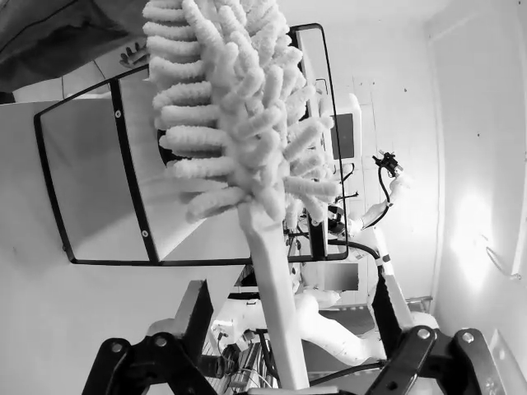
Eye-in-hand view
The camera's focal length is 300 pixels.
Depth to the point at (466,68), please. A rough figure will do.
2.5 m
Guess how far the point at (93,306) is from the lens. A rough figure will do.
0.4 m
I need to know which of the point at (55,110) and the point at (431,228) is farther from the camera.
the point at (431,228)
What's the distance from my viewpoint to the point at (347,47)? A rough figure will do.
3.2 m
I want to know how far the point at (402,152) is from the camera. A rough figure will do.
3.4 m
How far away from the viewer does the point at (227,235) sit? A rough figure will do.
0.9 m
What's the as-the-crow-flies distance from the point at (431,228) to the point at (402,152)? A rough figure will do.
1.1 m
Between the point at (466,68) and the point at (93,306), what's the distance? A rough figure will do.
3.6 m
